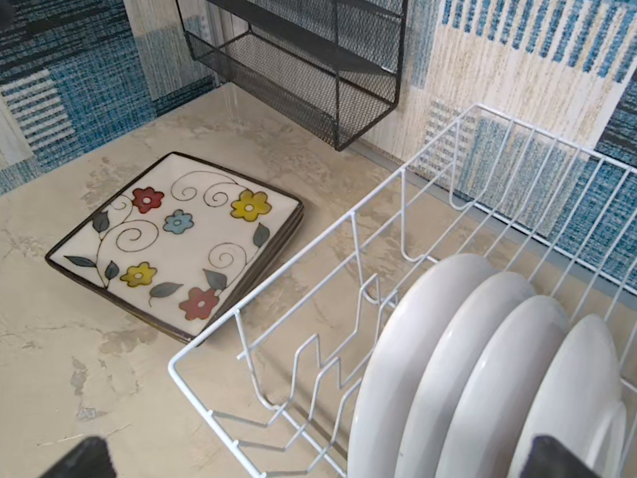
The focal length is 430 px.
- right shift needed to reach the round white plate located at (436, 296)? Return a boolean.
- true
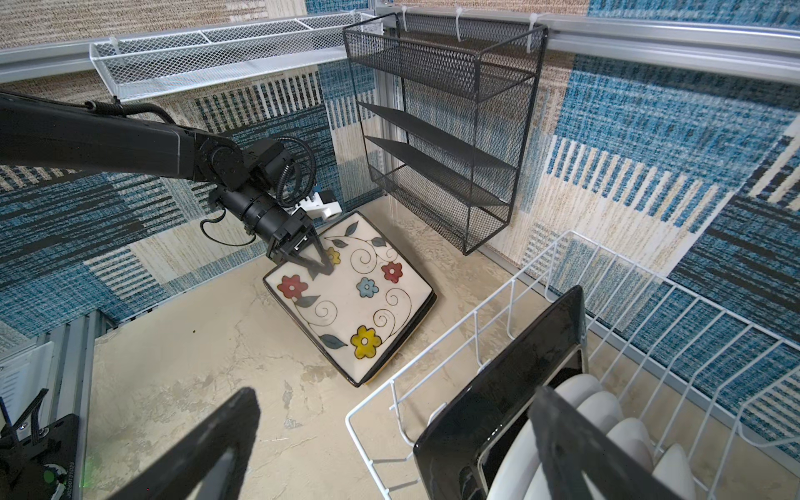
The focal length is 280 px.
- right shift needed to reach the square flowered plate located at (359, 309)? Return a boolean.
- false
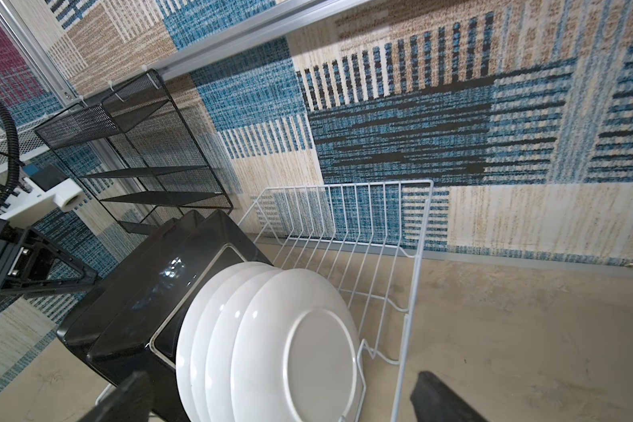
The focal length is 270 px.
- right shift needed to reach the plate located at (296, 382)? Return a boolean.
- true
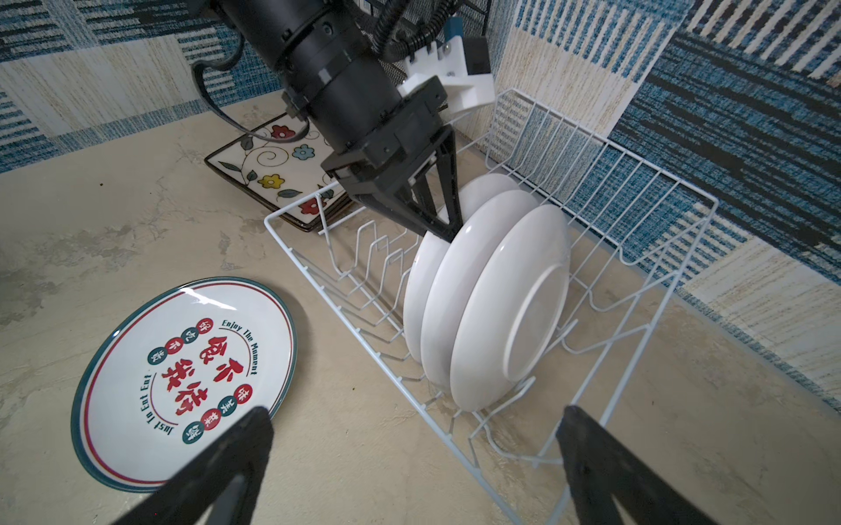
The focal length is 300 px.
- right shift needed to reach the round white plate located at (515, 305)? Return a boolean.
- true
